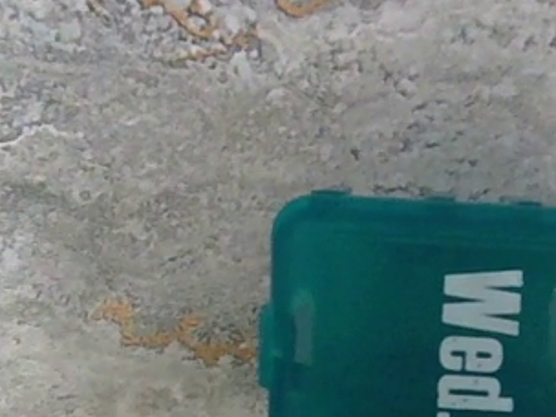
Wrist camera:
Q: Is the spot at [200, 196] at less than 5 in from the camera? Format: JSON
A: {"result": true}
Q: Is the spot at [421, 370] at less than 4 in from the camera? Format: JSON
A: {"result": true}
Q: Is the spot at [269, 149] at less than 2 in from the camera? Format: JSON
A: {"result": false}
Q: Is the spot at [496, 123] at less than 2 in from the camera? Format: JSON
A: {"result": false}
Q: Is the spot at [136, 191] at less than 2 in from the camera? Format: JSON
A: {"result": false}
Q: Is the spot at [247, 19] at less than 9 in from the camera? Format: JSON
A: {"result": true}
